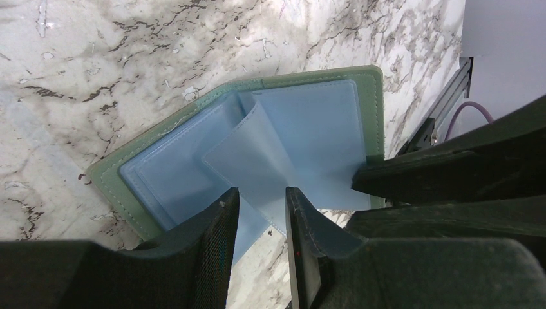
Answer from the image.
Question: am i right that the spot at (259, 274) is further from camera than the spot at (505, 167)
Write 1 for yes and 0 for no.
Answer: 1

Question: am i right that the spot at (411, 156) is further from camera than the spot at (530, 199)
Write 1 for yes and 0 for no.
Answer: 1

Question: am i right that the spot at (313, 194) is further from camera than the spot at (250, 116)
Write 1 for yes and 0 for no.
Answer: 1

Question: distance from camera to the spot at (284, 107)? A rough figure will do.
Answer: Its depth is about 0.14 m.

